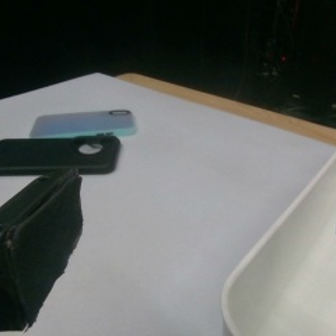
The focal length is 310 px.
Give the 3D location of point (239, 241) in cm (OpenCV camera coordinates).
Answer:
(6.3, 6.4, 26.4)

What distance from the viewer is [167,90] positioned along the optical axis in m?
0.650

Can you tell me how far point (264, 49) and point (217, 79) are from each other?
1.533 ft

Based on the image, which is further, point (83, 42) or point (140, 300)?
point (83, 42)

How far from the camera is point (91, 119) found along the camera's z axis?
461 millimetres

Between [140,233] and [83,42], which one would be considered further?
[83,42]

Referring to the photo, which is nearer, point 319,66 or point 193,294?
point 193,294

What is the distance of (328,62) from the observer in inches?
61.76

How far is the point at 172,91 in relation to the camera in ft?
2.097

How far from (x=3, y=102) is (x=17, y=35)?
26.01 inches

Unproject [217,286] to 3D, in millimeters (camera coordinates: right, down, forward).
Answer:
(37, 89, 227)

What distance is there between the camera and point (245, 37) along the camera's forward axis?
140.8 centimetres

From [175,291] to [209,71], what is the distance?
1531mm

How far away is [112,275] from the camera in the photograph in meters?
0.239

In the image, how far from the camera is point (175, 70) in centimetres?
166.5

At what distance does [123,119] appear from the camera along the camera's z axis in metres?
0.456

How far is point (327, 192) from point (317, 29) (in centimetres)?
177.2
